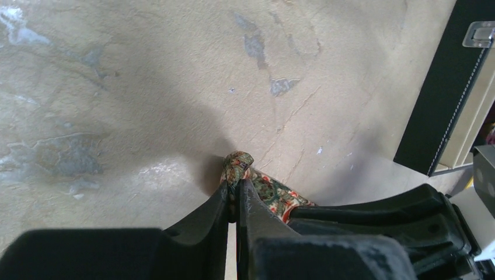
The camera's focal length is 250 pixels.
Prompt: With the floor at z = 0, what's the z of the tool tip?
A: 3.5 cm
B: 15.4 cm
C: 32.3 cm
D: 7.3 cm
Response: A: 3.5 cm

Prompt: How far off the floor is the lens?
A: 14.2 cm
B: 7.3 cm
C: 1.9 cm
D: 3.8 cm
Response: A: 14.2 cm

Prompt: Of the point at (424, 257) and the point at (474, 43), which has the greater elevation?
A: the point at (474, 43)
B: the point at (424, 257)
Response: B: the point at (424, 257)

